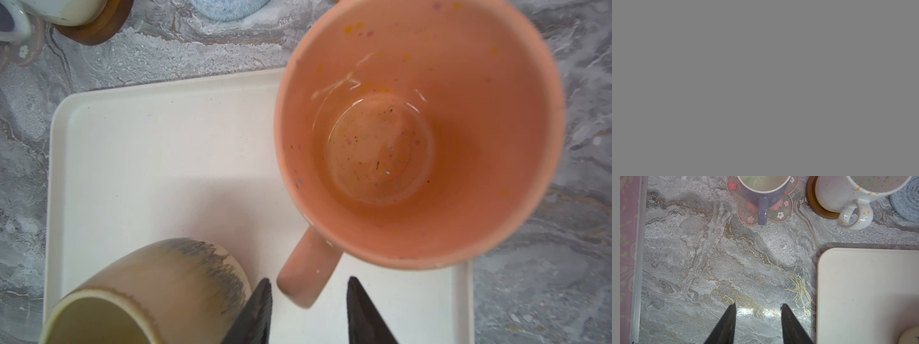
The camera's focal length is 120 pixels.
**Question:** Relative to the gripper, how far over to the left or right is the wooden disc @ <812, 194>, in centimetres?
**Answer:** Right by 11.3 cm

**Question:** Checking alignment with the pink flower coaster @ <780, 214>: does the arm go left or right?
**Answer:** Right

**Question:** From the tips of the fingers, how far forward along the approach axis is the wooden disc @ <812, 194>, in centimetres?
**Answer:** Approx. 19.2 cm

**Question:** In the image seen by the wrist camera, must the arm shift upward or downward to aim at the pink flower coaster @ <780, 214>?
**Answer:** Up

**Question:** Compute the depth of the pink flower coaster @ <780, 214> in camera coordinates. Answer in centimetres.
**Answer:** Approx. 24.9 cm

